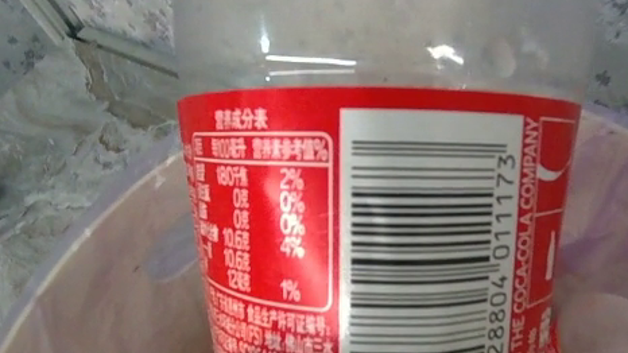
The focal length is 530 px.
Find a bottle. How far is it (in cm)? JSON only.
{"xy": [384, 50], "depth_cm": 5.6}
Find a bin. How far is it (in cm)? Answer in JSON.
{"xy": [109, 313], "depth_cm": 20.3}
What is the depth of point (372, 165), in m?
0.052
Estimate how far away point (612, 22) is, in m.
0.351
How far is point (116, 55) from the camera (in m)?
0.686
